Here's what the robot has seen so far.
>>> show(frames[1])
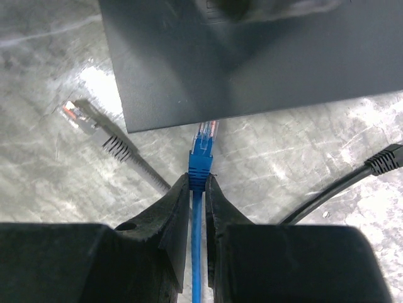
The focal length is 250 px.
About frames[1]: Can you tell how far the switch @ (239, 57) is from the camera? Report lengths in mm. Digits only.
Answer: 114
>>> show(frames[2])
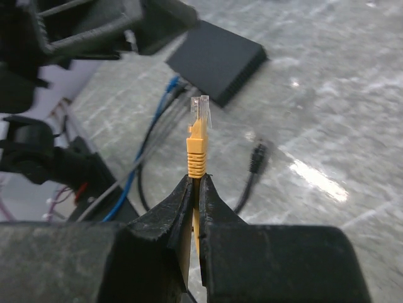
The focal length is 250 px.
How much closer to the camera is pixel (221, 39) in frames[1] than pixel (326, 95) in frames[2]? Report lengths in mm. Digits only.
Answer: 180
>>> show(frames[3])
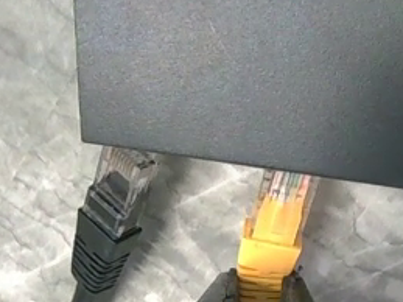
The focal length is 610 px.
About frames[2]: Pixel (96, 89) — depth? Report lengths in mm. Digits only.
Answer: 590
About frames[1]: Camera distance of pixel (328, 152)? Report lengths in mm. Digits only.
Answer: 160
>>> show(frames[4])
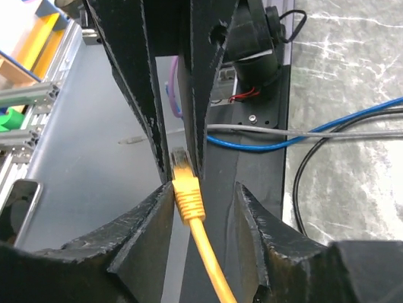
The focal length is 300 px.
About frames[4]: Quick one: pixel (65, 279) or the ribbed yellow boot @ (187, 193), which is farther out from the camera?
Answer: ribbed yellow boot @ (187, 193)
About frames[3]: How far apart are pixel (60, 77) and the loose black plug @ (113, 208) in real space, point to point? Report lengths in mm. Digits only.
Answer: 38
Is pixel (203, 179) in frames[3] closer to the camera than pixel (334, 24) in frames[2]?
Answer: Yes
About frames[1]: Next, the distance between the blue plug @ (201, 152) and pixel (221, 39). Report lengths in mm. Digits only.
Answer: 57
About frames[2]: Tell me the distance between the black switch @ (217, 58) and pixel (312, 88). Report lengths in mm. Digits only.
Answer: 148
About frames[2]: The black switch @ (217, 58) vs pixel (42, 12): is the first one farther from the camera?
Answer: Yes
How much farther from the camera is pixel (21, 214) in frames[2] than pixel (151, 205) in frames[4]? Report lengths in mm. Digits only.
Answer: 439
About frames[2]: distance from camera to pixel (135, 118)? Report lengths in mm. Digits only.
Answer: 467
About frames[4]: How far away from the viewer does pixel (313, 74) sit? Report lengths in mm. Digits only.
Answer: 434
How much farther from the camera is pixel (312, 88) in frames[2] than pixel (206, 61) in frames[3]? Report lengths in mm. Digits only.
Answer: 195
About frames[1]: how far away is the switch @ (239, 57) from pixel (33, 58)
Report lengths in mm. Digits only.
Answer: 111
